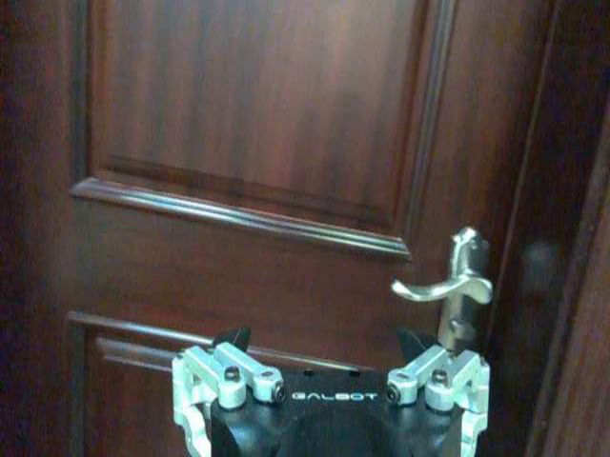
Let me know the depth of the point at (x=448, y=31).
0.356 m
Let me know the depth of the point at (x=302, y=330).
0.412 m
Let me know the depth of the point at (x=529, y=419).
0.328 m
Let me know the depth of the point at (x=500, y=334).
0.378 m
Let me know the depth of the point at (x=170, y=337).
0.415 m
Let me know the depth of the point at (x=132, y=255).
0.400 m
